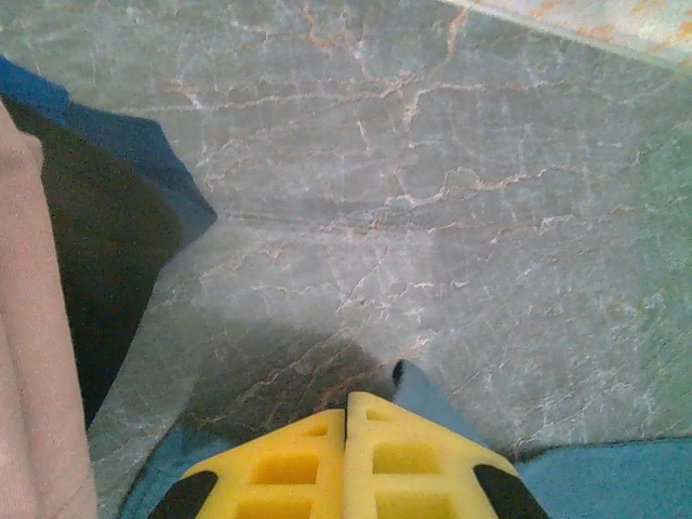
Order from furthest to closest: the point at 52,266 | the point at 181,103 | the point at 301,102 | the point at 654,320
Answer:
the point at 654,320, the point at 301,102, the point at 181,103, the point at 52,266

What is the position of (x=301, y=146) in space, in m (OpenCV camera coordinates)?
(-0.024, -0.069, 0.256)

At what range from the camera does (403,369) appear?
0.896ft

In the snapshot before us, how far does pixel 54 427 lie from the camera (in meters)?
0.126

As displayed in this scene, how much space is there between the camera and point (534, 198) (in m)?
0.323

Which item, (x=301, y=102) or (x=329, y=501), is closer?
(x=329, y=501)

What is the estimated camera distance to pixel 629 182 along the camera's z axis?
36.3cm

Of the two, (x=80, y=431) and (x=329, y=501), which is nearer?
(x=329, y=501)

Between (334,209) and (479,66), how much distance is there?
6.26 inches

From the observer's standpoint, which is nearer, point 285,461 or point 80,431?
point 285,461

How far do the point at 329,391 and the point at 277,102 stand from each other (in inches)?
6.93

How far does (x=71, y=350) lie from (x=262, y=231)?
12.8 cm

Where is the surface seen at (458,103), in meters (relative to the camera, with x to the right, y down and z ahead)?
(0.084, -0.111, 0.300)

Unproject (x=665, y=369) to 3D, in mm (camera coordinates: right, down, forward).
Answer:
(287, 96, 372)

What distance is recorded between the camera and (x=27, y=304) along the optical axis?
113 millimetres

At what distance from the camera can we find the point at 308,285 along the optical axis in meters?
0.254

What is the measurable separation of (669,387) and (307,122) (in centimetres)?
38.6

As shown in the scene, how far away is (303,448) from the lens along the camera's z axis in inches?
2.52

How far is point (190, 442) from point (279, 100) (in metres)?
0.198

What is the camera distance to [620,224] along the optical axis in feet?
1.171

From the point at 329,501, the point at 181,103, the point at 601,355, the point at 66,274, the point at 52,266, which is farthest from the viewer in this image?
the point at 601,355

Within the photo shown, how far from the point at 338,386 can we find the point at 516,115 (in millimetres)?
237

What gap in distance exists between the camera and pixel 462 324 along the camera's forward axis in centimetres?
29.4
